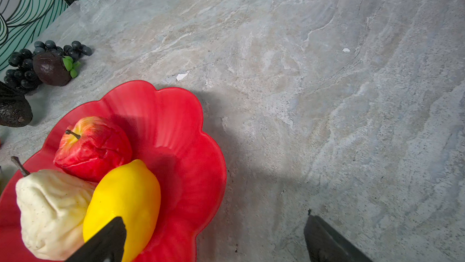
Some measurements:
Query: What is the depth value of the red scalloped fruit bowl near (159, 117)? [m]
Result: 0.243
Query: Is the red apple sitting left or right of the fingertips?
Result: left
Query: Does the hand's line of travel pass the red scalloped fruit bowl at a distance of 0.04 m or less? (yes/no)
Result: No
